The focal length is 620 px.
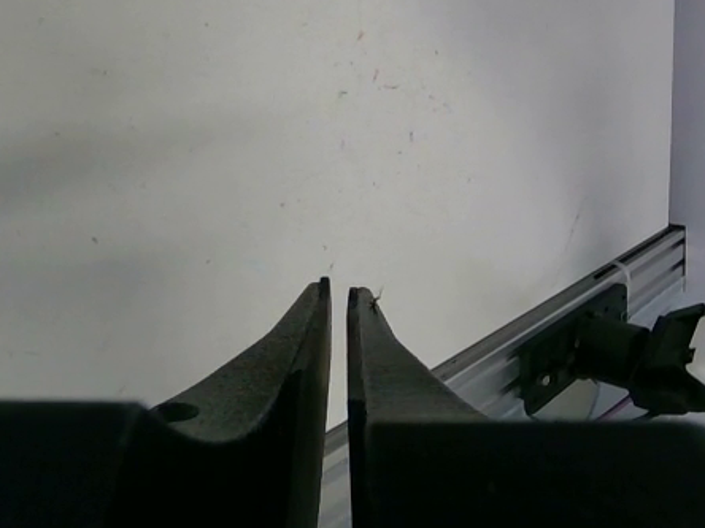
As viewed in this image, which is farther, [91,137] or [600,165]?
[600,165]

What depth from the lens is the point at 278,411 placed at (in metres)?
0.076

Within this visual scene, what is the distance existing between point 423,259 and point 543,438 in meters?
0.423

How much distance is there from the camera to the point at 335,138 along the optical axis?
37.9 cm

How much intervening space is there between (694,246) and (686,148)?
5.15 inches

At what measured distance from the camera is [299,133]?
1.179 ft

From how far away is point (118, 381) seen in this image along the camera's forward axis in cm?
31.3

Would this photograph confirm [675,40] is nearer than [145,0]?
No

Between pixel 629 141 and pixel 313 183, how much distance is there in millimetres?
438

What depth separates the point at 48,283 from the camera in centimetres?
28.2

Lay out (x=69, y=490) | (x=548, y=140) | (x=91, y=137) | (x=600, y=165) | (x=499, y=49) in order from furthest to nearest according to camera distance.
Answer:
(x=600, y=165)
(x=548, y=140)
(x=499, y=49)
(x=91, y=137)
(x=69, y=490)

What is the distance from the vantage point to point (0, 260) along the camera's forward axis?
0.266m

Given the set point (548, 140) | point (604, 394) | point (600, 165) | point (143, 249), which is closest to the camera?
point (143, 249)

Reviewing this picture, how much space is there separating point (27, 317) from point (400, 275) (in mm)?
242

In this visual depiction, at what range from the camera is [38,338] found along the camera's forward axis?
0.929 feet

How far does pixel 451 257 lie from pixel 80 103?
0.956ft

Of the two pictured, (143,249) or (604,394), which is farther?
(604,394)

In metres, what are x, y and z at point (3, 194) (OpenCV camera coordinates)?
(-0.147, -0.030, 0.262)

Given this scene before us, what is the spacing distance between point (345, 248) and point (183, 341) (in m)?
0.120

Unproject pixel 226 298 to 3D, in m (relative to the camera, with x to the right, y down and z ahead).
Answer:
(-0.070, 0.019, 0.347)

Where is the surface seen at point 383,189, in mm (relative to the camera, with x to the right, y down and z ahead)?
(21, -50, 415)

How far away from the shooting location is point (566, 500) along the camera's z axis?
0.104ft

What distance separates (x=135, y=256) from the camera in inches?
12.08
